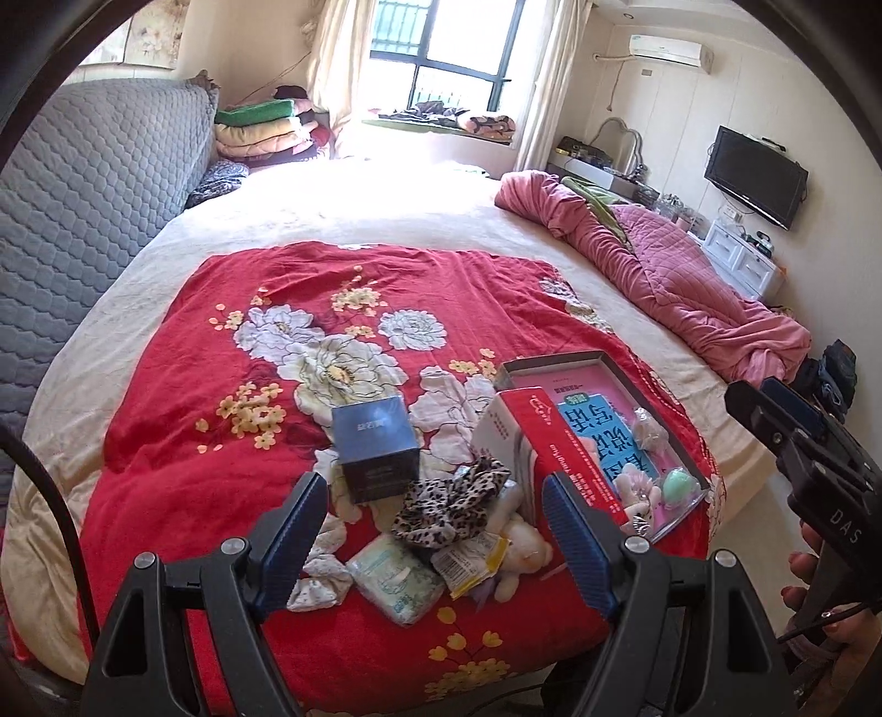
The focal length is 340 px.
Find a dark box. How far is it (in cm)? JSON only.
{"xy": [375, 439], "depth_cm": 30.8}
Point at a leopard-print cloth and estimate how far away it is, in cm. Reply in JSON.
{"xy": [442, 511], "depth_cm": 26.2}
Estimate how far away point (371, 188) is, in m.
1.099
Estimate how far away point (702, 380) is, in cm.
61.1
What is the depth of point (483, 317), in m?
0.590
